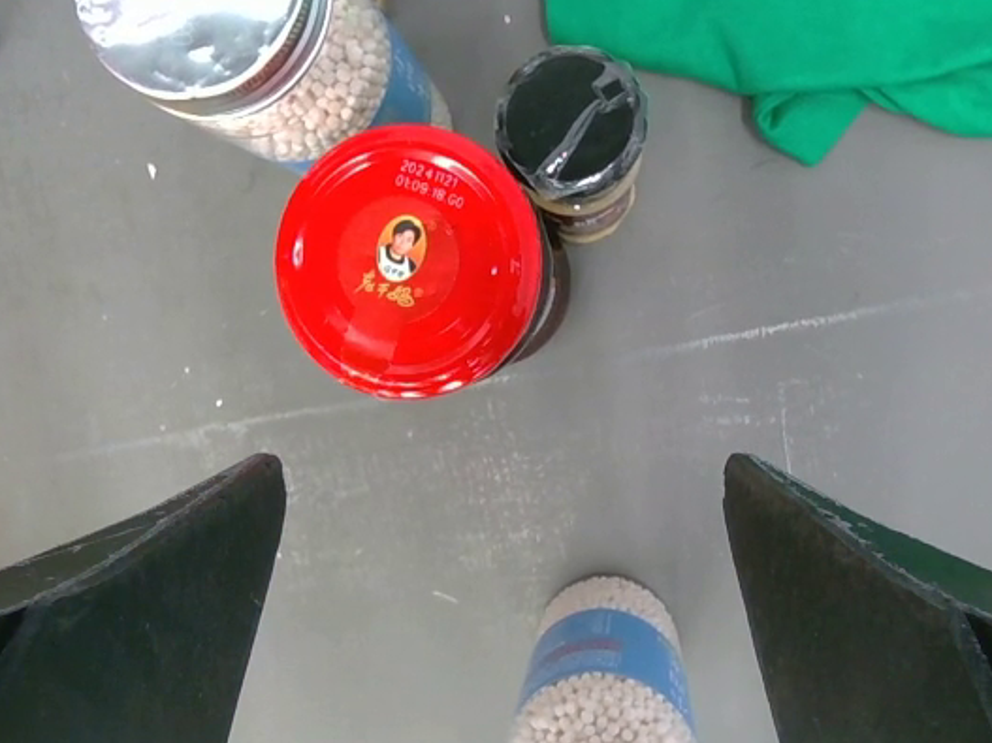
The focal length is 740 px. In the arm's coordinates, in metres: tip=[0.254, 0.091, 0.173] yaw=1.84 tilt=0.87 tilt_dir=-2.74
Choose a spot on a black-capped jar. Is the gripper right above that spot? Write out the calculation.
Black-capped jar: pixel (573, 104)
Spot straight below the gripper: (566, 412)
Gap right in the image ≈ 0.009 m
Gap up in the image ≈ 0.090 m
Image right, in the arm's axes = (cos(yaw), sin(yaw)) = (cos(1.84), sin(1.84)) = (-0.266, 0.964)
Image up, in the arm's axes = (-sin(yaw), cos(yaw)) = (-0.964, -0.266)
Move = gap right × image right + gap up × image up = 0.009 × (-0.266, 0.964) + 0.090 × (-0.964, -0.266) = (-0.089, -0.015) m
Goal = tip + move = (0.254, 0.091) + (-0.089, -0.015) = (0.165, 0.076) m
Distance to move = √((-0.089)² + (-0.015)²) = 0.090 m
Lined up (within 0.02 m)? 0.090 ≥ 0.02, so no
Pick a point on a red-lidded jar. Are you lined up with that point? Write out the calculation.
Red-lidded jar: pixel (422, 277)
Spot straight below the gripper: (566, 412)
Gap right in the image ≈ -0.024 m
Gap up in the image ≈ 0.042 m
Image right, in the arm's axes = (cos(yaw), sin(yaw)) = (cos(1.84), sin(1.84)) = (-0.266, 0.964)
Image up, in the arm's axes = (-sin(yaw), cos(yaw)) = (-0.964, -0.266)
Move = gap right × image right + gap up × image up = -0.024 × (-0.266, 0.964) + 0.042 × (-0.964, -0.266) = (-0.034, -0.034) m
Goal = tip + move = (0.254, 0.091) + (-0.034, -0.034) = (0.220, 0.057) m
Distance to move = √((-0.034)² + (-0.034)²) = 0.048 m
Lined up (within 0.02 m)? 0.048 ≥ 0.02, so no
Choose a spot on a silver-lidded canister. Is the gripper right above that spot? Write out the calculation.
Silver-lidded canister: pixel (230, 15)
Spot straight below the gripper: (566, 412)
Gap right in the image ≈ -0.062 m
Gap up in the image ≈ 0.097 m
Image right, in the arm's axes = (cos(yaw), sin(yaw)) = (cos(1.84), sin(1.84)) = (-0.266, 0.964)
Image up, in the arm's axes = (-sin(yaw), cos(yaw)) = (-0.964, -0.266)
Move = gap right × image right + gap up × image up = -0.062 × (-0.266, 0.964) + 0.097 × (-0.964, -0.266) = (-0.077, -0.086) m
Goal = tip + move = (0.254, 0.091) + (-0.077, -0.086) = (0.177, 0.005) m
Distance to move = √((-0.077)² + (-0.086)²) = 0.115 m
Lined up (within 0.02 m)? 0.115 ≥ 0.02, so no
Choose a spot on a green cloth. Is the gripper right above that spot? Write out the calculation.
Green cloth: pixel (976, 23)
Spot straight below the gripper: (566, 412)
Gap right in the image ≈ 0.148 m
Gap up in the image ≈ 0.144 m
Image right, in the arm's axes = (cos(yaw), sin(yaw)) = (cos(1.84), sin(1.84)) = (-0.266, 0.964)
Image up, in the arm's axes = (-sin(yaw), cos(yaw)) = (-0.964, -0.266)
Move = gap right × image right + gap up × image up = 0.148 × (-0.266, 0.964) + 0.144 × (-0.964, -0.266) = (-0.178, 0.104) m
Goal = tip + move = (0.254, 0.091) + (-0.178, 0.104) = (0.076, 0.195) m
Distance to move = √((-0.178)² + 0.104²) = 0.206 m
Lined up (within 0.02 m)? 0.206 ≥ 0.02, so no
